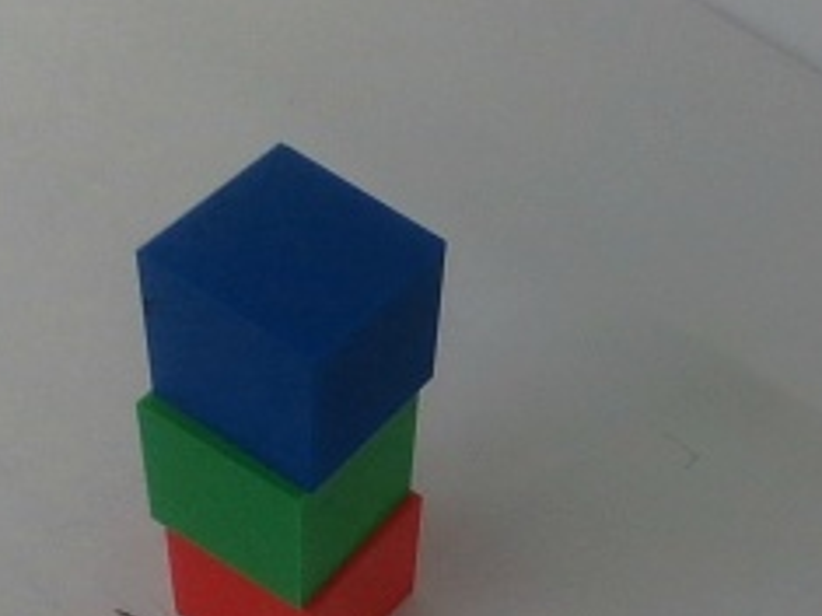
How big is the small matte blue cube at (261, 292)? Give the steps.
Physical span ≈ 7.1 cm
Endpoints: (165, 230), (415, 392)
Span in the image = sqrt((415 - 165)^2 + (392 - 230)^2) = 298 px
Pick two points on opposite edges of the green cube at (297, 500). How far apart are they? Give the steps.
Physical span ≈ 6.5 cm
Endpoints: (150, 499), (399, 502)
Span in the image = sqrt((399 - 150)^2 + (502 - 499)^2) = 249 px
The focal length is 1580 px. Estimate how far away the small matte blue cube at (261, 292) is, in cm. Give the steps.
Distance from the camera = focal length * physical span / span in the image = 1580 * 7.1 / 298 = 37.6 cm
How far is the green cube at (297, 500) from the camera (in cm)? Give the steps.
Distance from the camera = focal length * physical span / span in the image = 1580 * 6.5 / 249 = 41.2 cm
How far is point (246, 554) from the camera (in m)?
0.423
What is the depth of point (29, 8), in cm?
61.1
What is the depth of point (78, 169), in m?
0.569
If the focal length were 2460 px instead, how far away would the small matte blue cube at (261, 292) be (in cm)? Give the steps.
Distance from the camera = focal length * physical span / span in the image = 2460 * 7.1 / 298 = 58.6 cm
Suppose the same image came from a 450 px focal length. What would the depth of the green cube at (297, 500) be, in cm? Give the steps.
Distance from the camera = focal length * physical span / span in the image = 450 * 6.5 / 249 = 11.7 cm
